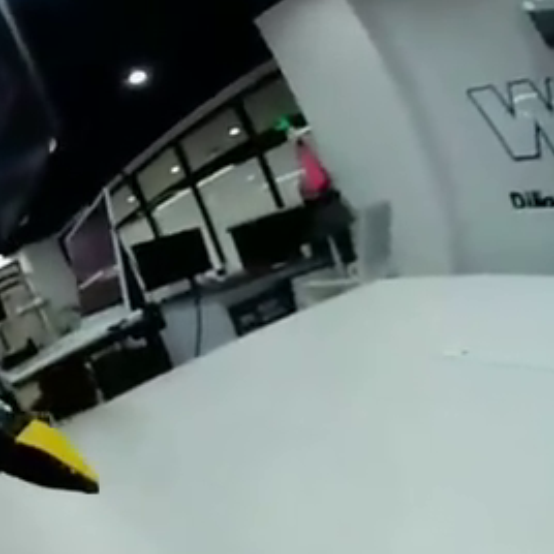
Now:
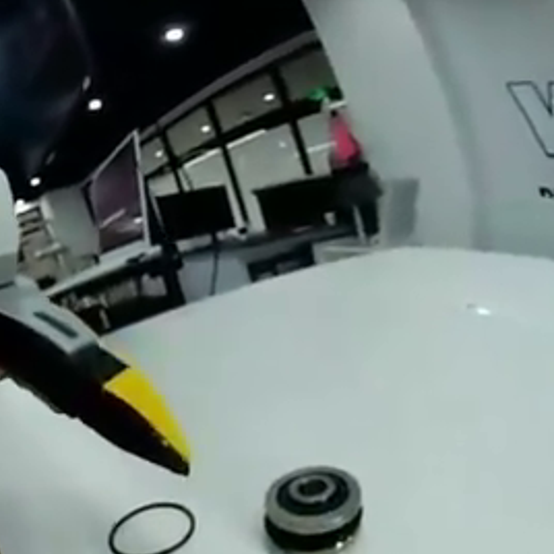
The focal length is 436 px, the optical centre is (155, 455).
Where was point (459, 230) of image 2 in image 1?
[436, 251]
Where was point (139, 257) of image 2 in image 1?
[120, 324]
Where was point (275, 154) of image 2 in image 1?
[246, 187]
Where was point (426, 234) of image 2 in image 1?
[403, 259]
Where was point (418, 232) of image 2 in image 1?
[395, 257]
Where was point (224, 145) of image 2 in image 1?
[194, 184]
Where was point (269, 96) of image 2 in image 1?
[235, 130]
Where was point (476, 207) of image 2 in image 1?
[450, 223]
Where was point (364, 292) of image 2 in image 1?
[353, 343]
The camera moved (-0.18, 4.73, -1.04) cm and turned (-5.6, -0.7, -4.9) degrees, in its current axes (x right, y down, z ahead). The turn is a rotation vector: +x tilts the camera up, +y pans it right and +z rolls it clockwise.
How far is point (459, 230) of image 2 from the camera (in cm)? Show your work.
In image 1: (436, 251)
Lens distortion: too large to triangulate
Estimated depth ≈ 137.7 cm
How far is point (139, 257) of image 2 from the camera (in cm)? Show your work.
In image 1: (120, 324)
Lens distortion: too large to triangulate
Estimated depth ≈ 68.6 cm
